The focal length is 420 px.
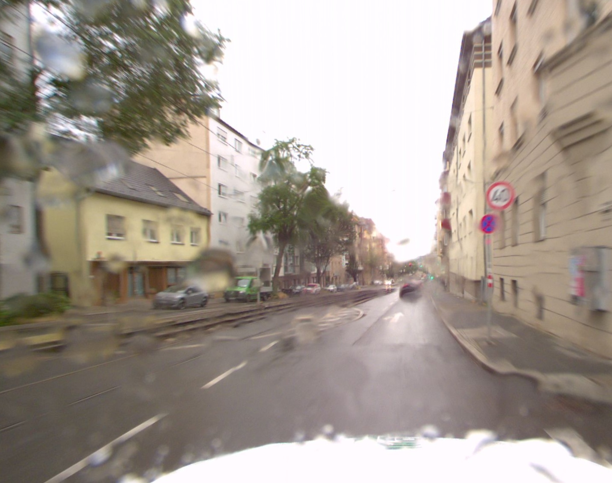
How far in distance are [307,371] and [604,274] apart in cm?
519

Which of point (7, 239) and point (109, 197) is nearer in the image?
point (7, 239)

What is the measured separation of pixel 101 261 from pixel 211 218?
13.7 m

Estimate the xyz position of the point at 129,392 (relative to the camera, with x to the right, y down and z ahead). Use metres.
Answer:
(-2.40, 2.12, 6.24)

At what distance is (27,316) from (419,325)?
1585 centimetres

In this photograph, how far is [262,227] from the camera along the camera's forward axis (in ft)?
134

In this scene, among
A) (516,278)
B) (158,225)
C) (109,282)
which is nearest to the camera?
(516,278)

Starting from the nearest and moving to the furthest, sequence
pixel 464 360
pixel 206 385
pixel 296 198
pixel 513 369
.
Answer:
pixel 513 369
pixel 206 385
pixel 464 360
pixel 296 198

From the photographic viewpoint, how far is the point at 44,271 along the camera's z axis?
21.2 m

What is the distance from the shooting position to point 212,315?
70.7ft

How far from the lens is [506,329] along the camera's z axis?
9.61 m

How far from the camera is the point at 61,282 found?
27.9 meters

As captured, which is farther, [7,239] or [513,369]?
[7,239]

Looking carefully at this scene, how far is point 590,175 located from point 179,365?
8219 millimetres

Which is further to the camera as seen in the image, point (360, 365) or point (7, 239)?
point (7, 239)

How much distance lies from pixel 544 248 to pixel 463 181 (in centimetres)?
341

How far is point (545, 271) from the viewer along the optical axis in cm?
951

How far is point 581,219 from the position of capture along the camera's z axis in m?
7.24

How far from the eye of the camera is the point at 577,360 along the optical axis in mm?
5747

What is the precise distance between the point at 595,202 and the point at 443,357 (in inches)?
153

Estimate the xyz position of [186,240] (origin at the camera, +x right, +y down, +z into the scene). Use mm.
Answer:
(-9552, 65, 37520)

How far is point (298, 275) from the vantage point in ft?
217

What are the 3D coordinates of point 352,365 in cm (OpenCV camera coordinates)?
(86, 216, 713)
